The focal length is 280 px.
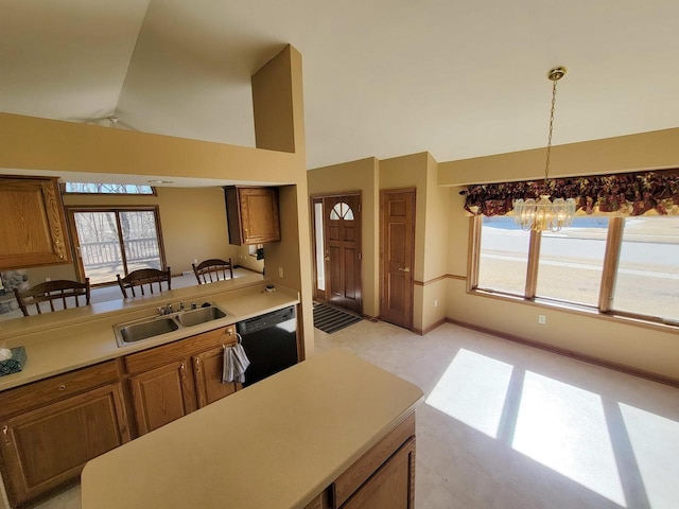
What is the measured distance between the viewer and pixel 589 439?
7.05 feet

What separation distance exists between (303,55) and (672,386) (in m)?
4.63

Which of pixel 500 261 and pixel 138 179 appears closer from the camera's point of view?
pixel 138 179

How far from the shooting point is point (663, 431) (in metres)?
2.21

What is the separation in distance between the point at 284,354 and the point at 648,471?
9.11 ft

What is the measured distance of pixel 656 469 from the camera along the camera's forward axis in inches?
75.0

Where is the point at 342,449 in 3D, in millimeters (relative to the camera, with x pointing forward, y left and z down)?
(1008, -10, 704)

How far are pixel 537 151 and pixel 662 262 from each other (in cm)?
166

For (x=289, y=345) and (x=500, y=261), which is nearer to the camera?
(x=289, y=345)

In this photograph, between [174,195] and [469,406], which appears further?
[174,195]

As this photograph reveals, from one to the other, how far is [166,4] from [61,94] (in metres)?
2.09

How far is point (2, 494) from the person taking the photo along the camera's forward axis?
1557 millimetres

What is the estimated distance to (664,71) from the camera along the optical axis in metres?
1.81

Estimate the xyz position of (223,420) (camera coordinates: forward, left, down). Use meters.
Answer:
(1.15, 0.48, 0.68)

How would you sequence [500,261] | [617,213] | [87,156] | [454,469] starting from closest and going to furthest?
[87,156] → [454,469] → [617,213] → [500,261]

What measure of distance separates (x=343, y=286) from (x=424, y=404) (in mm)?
2604

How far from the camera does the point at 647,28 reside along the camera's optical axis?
5.12 ft

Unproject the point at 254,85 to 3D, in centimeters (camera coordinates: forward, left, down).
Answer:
(274, 84, -166)

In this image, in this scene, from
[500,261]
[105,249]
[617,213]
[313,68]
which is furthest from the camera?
[105,249]

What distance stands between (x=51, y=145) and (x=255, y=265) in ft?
20.4

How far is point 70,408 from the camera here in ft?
5.58

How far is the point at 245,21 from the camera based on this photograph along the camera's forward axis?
6.45ft

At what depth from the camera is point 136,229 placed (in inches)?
266
